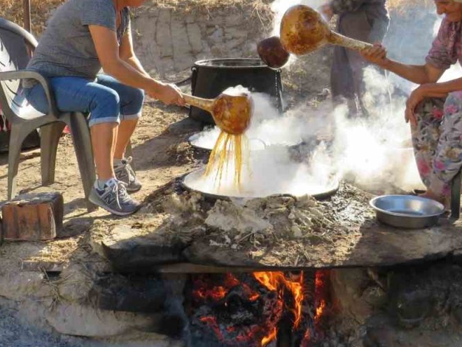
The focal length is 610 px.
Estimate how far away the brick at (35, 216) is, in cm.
317.4
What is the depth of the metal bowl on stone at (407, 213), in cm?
312.7
